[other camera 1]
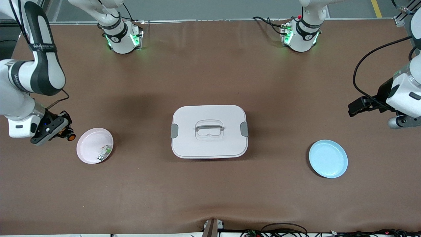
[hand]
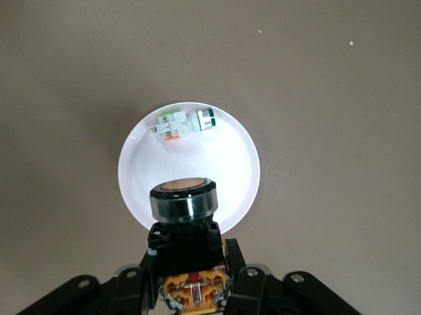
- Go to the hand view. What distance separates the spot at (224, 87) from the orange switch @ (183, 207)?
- 25.1 centimeters
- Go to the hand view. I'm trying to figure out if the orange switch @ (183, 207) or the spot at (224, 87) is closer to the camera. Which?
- the orange switch @ (183, 207)
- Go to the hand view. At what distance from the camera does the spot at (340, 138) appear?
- 35.7 centimeters
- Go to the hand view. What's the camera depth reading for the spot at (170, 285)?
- 12.8 centimeters
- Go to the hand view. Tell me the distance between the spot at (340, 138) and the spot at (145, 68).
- 28.5 centimeters
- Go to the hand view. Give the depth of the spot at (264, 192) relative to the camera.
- 35.8 centimeters
